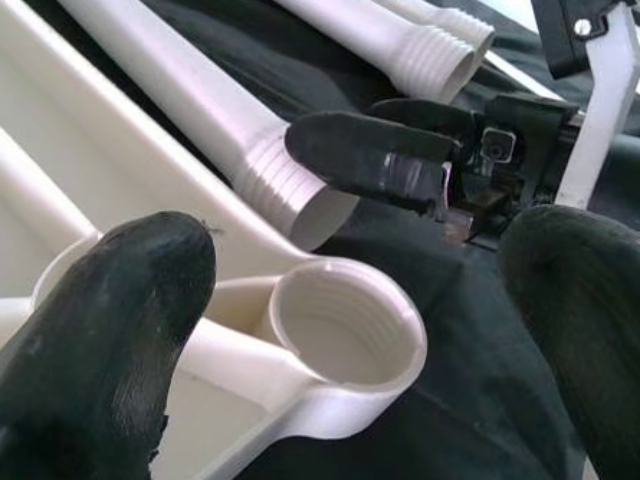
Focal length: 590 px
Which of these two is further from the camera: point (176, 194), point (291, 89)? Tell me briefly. Point (291, 89), I'd say.
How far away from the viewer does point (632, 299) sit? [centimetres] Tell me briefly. 7.0 cm.
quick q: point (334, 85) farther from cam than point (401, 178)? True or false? True
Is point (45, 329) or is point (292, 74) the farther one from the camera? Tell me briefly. Point (292, 74) is further away.
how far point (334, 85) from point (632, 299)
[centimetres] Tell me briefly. About 30.7 cm, straight-line.
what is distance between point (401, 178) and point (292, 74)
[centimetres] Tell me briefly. Roughly 16.3 cm.
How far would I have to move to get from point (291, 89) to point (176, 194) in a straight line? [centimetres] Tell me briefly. Somewhere around 13.2 cm.
